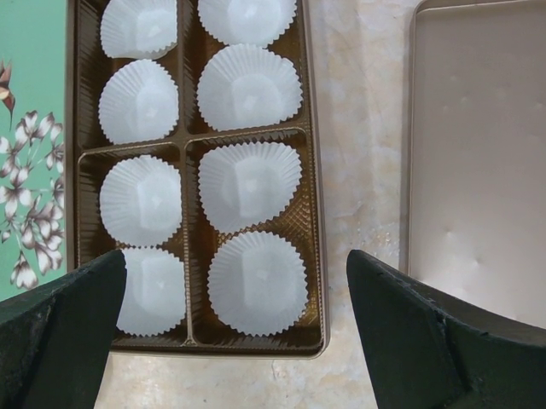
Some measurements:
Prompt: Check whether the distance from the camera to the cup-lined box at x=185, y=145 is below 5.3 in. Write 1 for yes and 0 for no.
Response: 0

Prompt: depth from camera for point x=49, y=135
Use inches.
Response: about 13.9 in

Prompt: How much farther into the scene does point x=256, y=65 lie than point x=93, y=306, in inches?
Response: about 7.8 in

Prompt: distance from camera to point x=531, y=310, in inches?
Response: about 10.7 in

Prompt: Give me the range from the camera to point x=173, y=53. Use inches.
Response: about 12.3 in

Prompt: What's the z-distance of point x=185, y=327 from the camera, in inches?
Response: about 11.2 in

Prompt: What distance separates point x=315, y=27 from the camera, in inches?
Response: about 12.6 in

